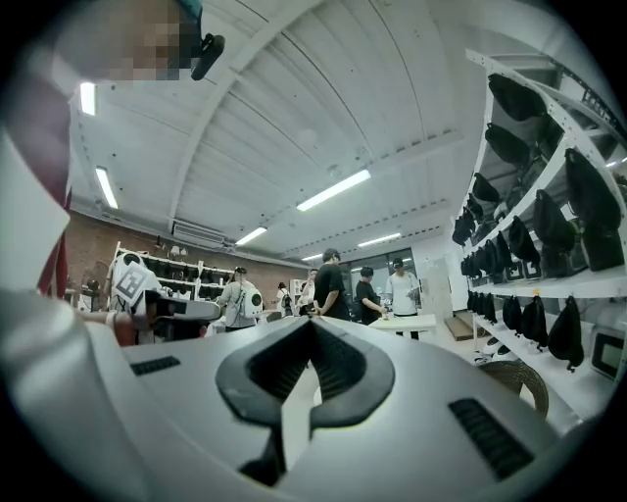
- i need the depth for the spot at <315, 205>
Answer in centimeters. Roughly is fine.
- Approximately 291 cm
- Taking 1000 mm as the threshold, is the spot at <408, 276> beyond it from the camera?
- Yep
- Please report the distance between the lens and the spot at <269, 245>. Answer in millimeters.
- Approximately 4876 mm
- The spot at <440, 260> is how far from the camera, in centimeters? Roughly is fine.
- Approximately 361 cm
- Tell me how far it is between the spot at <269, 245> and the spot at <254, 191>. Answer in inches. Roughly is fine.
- Approximately 106 in
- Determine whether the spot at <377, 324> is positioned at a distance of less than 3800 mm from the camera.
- Yep
